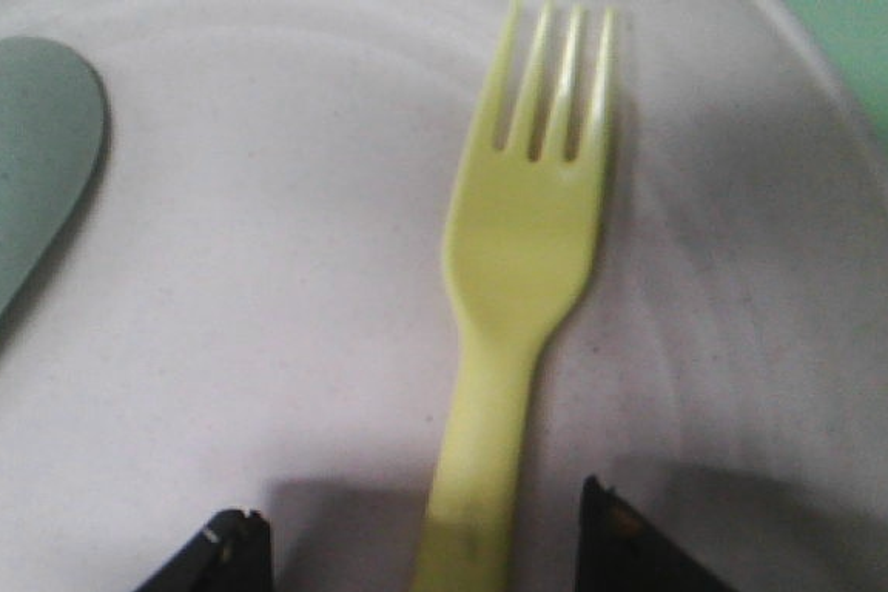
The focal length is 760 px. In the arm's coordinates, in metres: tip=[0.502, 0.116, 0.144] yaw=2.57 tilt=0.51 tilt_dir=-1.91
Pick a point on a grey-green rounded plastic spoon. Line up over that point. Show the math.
Grey-green rounded plastic spoon: pixel (10, 119)
Where the gripper would land: (427, 556)
Error right in the image ≈ -0.068 m
Error up in the image ≈ 0.075 m
Image right, in the arm's axes = (cos(yaw), sin(yaw)) = (cos(2.57), sin(2.57)) = (-0.841, 0.541)
Image up, in the arm's axes = (-sin(yaw), cos(yaw)) = (-0.541, -0.841)
Move = error right * image right + error up * image up = -0.068 * (-0.841, 0.541) + 0.075 * (-0.541, -0.841) = (0.017, -0.100) m
Target = tip + move = (0.502, 0.116) + (0.017, -0.100) = (0.519, 0.016) m
Length of the move = sqrt(0.017^2 + (-0.100)^2) = 0.101 m
Lined up before the move (within 0.02 m)? 0.101 >= 0.02, so no
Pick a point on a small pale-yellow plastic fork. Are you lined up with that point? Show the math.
Small pale-yellow plastic fork: pixel (529, 191)
Where the gripper would land: (427, 556)
Error right in the image ≈ 0.019 m
Error up in the image ≈ 0.059 m
Image right, in the arm's axes = (cos(yaw), sin(yaw)) = (cos(2.57), sin(2.57)) = (-0.841, 0.541)
Image up, in the arm's axes = (-sin(yaw), cos(yaw)) = (-0.541, -0.841)
Move = error right * image right + error up * image up = 0.019 * (-0.841, 0.541) + 0.059 * (-0.541, -0.841) = (-0.048, -0.039) m
Target = tip + move = (0.502, 0.116) + (-0.048, -0.039) = (0.454, 0.077) m
Length of the move = sqrt((-0.048)^2 + (-0.039)^2) = 0.062 m
Lined up (within 0.02 m)? 0.062 >= 0.02, so no
